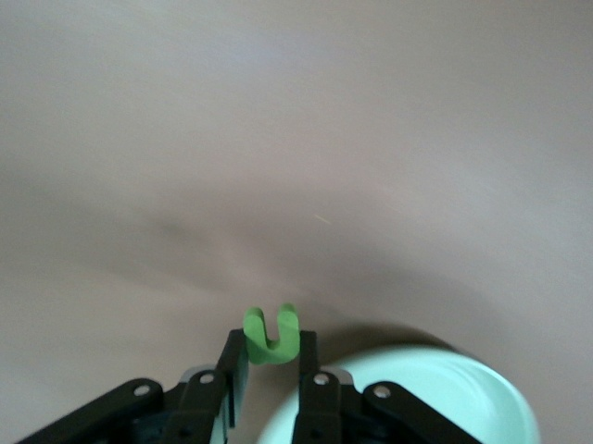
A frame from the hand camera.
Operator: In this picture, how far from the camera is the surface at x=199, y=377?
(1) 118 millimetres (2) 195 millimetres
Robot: (1)
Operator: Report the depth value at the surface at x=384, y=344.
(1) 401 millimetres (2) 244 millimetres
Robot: (2)
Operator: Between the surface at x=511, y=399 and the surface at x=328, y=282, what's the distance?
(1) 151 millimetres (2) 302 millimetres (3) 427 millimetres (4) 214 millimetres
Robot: (1)
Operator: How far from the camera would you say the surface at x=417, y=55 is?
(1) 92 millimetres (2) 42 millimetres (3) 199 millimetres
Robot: (3)
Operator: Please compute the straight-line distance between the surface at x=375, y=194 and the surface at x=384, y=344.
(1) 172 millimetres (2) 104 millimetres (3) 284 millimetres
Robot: (2)
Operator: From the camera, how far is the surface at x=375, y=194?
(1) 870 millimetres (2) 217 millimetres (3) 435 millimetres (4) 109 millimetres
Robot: (2)
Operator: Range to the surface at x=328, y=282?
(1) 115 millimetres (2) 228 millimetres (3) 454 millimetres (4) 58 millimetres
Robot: (2)
